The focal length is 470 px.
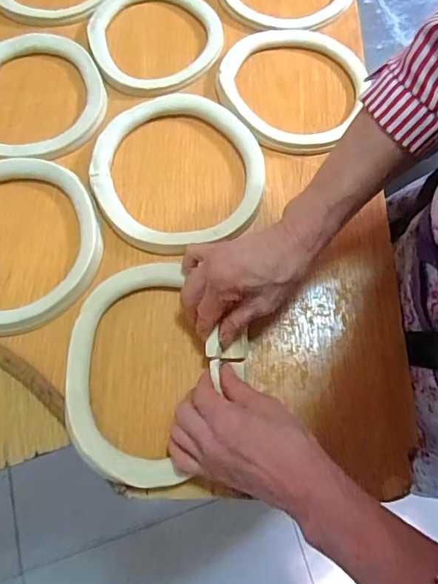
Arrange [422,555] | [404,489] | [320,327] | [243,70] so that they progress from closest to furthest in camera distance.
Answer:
[422,555]
[404,489]
[320,327]
[243,70]

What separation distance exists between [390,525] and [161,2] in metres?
0.626

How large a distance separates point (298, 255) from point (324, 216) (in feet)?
0.125

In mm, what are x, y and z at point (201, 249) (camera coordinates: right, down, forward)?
(-16, -43, 445)

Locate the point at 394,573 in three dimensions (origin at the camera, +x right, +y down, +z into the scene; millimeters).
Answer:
(105, 164, 307)

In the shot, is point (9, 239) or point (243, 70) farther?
point (243, 70)

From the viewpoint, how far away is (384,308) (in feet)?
1.534

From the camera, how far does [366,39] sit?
568mm

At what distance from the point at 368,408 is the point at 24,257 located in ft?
1.216

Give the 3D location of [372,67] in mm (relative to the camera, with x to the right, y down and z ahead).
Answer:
(198, -289, 561)

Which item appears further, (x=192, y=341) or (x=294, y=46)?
(x=294, y=46)

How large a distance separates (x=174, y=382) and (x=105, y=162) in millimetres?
245

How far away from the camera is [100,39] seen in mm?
548

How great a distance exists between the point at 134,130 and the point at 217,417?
332mm

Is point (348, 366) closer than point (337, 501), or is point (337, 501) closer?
point (337, 501)

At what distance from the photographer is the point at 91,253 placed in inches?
18.99

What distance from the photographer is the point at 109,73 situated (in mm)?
543

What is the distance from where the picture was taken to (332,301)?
0.470m

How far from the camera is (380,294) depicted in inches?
18.55

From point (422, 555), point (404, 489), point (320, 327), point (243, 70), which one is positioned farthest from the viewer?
point (243, 70)

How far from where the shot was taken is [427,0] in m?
0.598

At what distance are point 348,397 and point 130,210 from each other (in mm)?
288

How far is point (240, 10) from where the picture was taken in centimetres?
57.6
